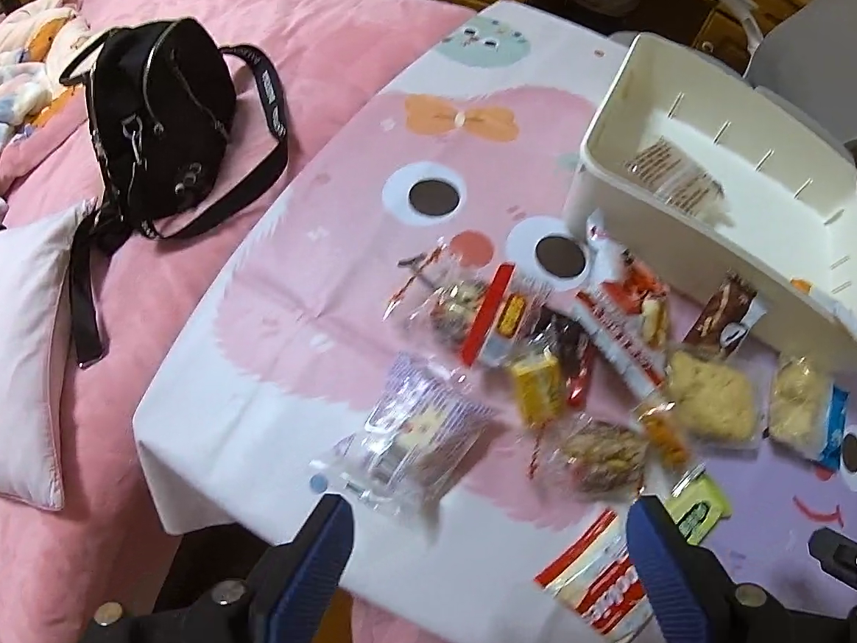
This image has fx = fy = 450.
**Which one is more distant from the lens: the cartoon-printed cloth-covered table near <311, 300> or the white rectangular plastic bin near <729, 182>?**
Probably the white rectangular plastic bin.

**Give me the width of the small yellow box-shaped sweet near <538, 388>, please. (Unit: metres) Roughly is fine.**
Best guess: 0.03 metres.

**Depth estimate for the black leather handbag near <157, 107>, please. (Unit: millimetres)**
Depth: 343 millimetres.

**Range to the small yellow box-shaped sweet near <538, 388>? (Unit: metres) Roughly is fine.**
The depth is 0.28 metres.

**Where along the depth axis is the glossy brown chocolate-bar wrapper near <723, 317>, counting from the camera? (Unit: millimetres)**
304 millimetres.

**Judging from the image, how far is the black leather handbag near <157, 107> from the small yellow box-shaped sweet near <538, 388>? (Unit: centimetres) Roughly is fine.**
roughly 53 centimetres

